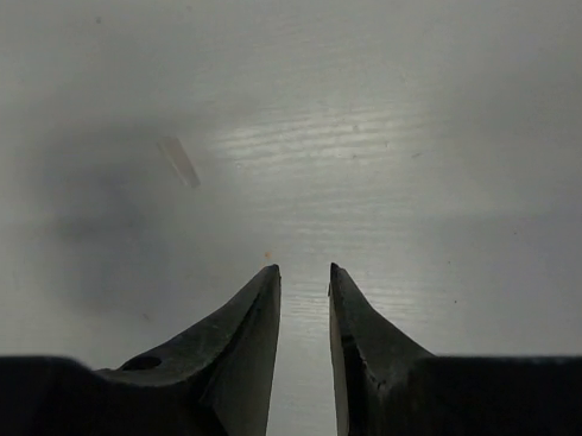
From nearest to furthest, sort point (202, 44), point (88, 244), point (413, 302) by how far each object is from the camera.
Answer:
point (413, 302) < point (202, 44) < point (88, 244)

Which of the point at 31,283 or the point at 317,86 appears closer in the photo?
the point at 317,86

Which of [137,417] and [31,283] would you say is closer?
[137,417]

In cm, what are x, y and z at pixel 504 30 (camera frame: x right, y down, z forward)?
(9.7, -8.6, 20.6)

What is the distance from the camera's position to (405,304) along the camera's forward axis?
0.247 meters

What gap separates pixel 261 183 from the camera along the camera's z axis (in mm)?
270

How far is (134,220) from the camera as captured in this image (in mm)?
313

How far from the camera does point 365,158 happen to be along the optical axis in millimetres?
243

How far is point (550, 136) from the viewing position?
8.09 inches

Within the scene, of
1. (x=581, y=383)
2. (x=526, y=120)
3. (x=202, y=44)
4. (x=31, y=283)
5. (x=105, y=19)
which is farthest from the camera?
(x=31, y=283)

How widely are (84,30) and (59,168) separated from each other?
3.71 inches

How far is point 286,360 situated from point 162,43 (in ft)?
0.670

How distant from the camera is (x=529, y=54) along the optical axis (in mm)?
204

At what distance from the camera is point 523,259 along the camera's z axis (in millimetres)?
219

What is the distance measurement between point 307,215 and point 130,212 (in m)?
0.126

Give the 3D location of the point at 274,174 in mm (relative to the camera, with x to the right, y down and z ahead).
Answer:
(-9, -25, 266)

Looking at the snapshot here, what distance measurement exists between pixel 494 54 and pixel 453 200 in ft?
0.232

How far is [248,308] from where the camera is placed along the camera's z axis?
107 millimetres

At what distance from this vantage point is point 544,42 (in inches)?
7.89

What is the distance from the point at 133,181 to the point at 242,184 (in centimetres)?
8.0

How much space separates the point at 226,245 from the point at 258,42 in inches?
4.68

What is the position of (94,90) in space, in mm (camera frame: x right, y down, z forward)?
(-127, -82, 308)

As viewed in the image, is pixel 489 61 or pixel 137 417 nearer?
pixel 137 417
